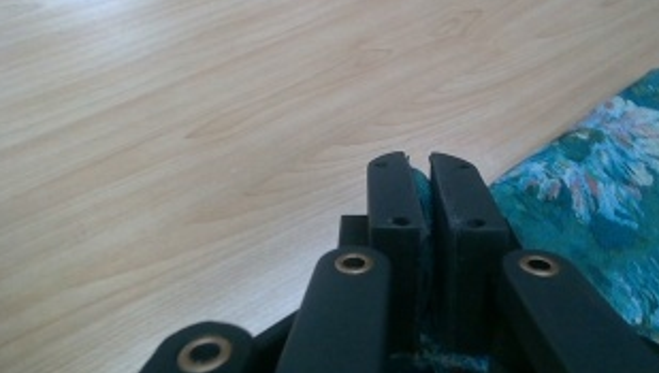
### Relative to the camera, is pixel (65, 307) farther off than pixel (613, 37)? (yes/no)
no

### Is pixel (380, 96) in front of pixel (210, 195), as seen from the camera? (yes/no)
no

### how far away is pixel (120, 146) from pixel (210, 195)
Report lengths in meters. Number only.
0.064

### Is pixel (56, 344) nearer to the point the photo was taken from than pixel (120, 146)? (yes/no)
yes

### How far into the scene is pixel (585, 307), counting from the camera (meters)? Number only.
0.060

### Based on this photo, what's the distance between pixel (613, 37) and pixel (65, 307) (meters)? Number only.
0.419

